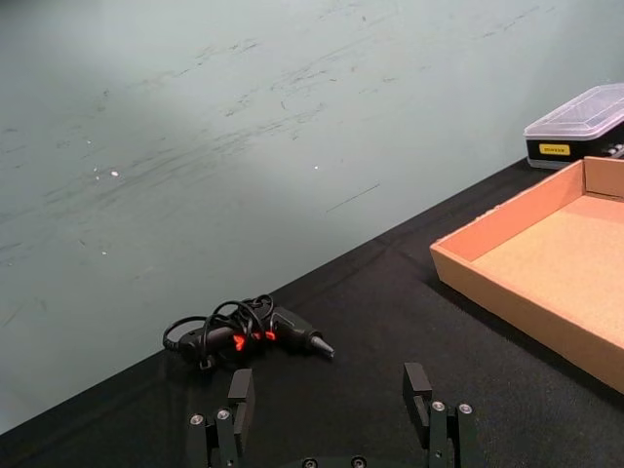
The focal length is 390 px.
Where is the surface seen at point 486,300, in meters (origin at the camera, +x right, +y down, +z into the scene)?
(0.137, 0.058, 0.305)

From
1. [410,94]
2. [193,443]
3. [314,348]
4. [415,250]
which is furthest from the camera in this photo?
[410,94]

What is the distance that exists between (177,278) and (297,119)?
36.1 cm

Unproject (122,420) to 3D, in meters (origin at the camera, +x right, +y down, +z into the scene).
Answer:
(-0.177, 0.178, 0.353)

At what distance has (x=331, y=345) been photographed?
1.119 ft

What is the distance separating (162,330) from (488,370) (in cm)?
62.3

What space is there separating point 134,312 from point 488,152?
787mm

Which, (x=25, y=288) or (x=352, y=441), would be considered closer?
(x=352, y=441)

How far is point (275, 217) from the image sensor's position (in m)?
0.725

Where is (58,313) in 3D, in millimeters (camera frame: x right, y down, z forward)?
(-442, 147, 658)

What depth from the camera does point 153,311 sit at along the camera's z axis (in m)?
0.707

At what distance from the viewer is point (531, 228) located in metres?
0.380

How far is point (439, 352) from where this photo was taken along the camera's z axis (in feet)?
0.951

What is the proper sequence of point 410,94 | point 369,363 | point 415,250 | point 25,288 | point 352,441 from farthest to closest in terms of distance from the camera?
point 410,94, point 25,288, point 415,250, point 369,363, point 352,441

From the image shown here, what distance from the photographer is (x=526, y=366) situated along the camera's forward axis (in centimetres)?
25.3

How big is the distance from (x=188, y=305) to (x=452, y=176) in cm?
60.0

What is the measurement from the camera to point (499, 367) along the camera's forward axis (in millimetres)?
260

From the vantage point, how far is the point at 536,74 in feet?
2.646

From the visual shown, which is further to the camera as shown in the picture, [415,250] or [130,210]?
[130,210]

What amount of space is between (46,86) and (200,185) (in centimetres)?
26.2

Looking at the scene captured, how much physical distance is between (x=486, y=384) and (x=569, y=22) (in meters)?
0.866

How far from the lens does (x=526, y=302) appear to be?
0.256 m

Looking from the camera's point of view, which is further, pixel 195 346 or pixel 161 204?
pixel 161 204
